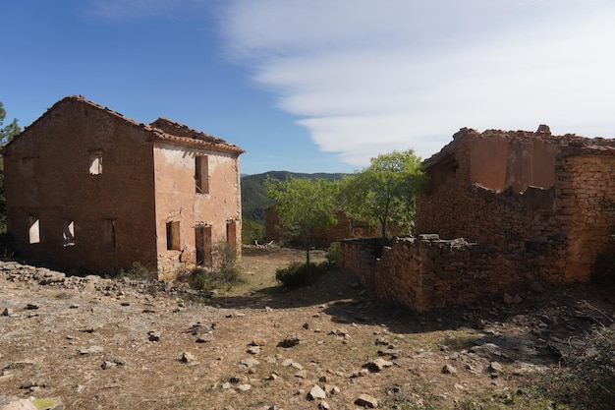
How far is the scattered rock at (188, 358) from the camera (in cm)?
607.8
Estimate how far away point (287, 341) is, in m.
6.791
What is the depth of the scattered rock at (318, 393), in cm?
490.2
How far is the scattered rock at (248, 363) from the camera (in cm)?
595.5
